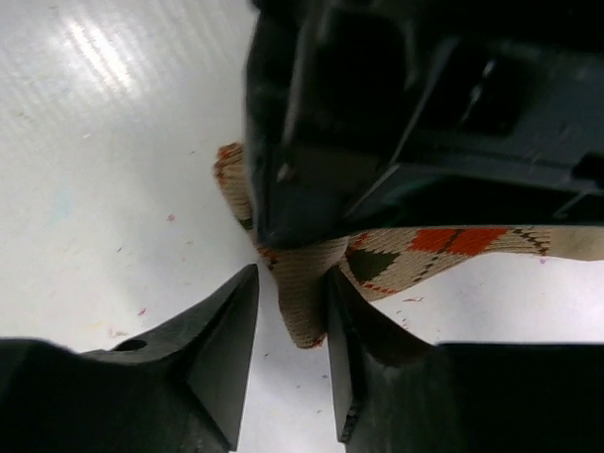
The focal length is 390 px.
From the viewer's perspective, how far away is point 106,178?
13.6 cm

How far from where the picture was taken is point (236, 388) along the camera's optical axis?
0.107 metres

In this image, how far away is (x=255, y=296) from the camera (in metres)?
0.142

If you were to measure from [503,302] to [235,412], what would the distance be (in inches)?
5.26

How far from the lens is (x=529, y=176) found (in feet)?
0.202

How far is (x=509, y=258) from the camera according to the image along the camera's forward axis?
16.9 cm

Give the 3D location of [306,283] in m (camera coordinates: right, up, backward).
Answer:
(0.002, -0.020, -0.139)

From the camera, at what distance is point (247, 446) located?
0.194 meters

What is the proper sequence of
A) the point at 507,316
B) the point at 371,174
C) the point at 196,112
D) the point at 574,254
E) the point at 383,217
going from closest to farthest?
the point at 371,174 < the point at 383,217 < the point at 196,112 < the point at 574,254 < the point at 507,316

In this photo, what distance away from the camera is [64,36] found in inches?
4.66

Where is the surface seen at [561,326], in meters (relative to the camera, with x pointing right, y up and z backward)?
(0.127, -0.049, -0.188)

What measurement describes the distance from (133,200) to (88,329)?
6.0 centimetres

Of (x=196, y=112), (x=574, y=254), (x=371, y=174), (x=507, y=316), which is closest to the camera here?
(x=371, y=174)

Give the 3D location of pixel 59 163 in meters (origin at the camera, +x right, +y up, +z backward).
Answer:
(-0.083, 0.022, -0.132)

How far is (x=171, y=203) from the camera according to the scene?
0.466 feet

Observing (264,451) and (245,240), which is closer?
(245,240)

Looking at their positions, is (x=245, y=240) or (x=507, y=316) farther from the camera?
(x=507, y=316)

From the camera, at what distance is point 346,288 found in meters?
0.116

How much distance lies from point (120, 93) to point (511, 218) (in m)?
0.120

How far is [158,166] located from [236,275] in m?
0.047

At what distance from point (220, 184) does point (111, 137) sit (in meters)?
0.040
